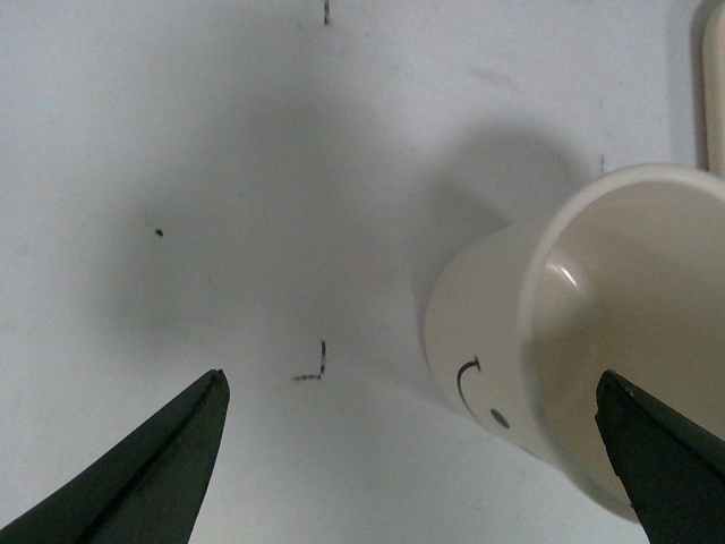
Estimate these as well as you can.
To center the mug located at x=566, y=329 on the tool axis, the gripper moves 85 millimetres right and 53 millimetres down.
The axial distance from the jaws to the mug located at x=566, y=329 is 89 millimetres.
